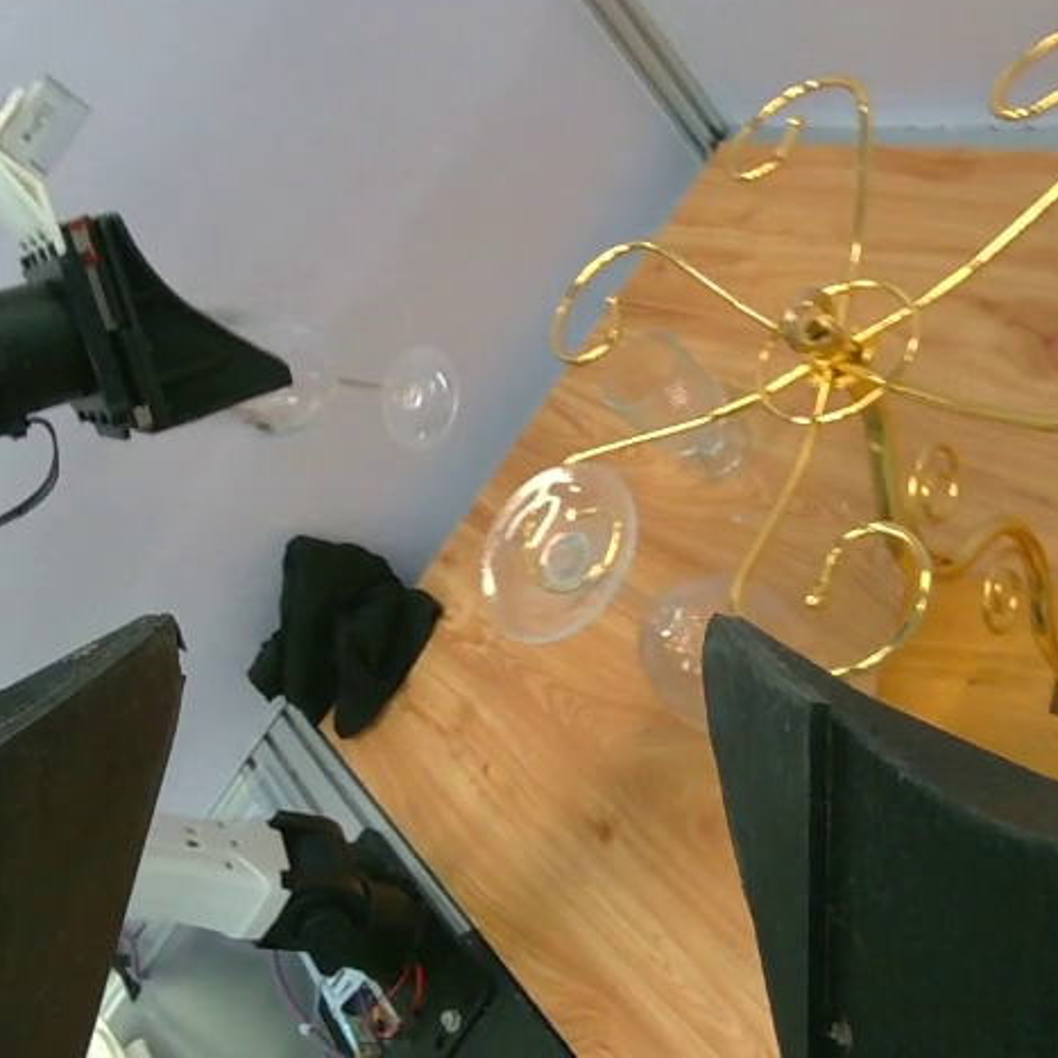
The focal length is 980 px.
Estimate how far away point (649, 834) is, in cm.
64.6
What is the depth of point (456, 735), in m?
0.813
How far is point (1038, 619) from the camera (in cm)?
45.0
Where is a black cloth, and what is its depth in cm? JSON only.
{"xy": [336, 660], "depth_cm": 88.6}
